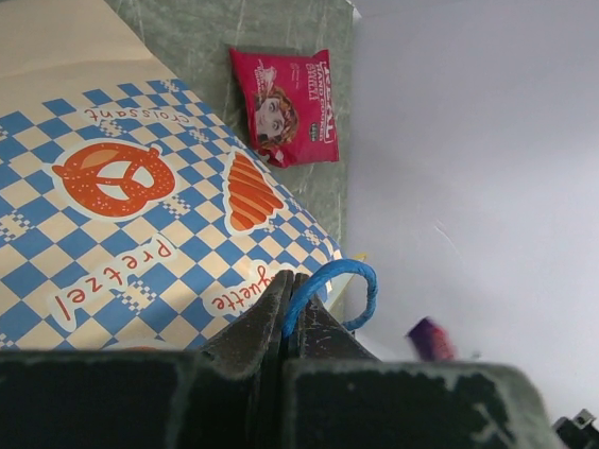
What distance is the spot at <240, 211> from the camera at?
approximately 23.4 centimeters
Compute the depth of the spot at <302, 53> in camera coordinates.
approximately 72.4 centimeters
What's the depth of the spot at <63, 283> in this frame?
approximately 16.8 centimeters
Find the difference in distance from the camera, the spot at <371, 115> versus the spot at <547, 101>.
approximately 18.3 centimeters
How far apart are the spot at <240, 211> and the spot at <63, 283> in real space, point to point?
approximately 9.6 centimeters
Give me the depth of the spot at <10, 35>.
approximately 24.4 centimeters
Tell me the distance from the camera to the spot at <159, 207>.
approximately 20.7 centimeters
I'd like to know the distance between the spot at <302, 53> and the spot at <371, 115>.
approximately 26.2 centimeters
